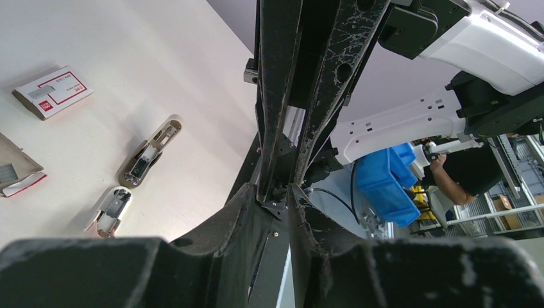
Estimate the real-world distance between point (110, 124) and the staple box at (52, 92). Report lengths in mm. Use a full sentence.
The staple box at (52, 92) lies at a distance from point (110, 124) of about 69 mm.
The staple box at (52, 92) — depth, in mm? Use a full sentence.
Along the camera's viewing axis, the staple box at (52, 92) is 308 mm out.
Tell me how much more distant point (281, 173) is than point (444, 114). Report lengths in mm. Use a full sentence.
The depth of point (281, 173) minus the depth of point (444, 114) comes out to 145 mm.
Camera-to-point (359, 104) range, in mm? Tell me briefly.
The camera is separated from point (359, 104) by 782 mm.
camera to point (364, 98) distance pls
Report lengths in mm. Tell me briefly.
Along the camera's viewing axis, point (364, 98) is 767 mm out.
how far away is point (214, 249) from the camera in this shot
Report lengths in mm. Use a full sentence.
As far as I can tell, point (214, 249) is 63 mm from the camera.
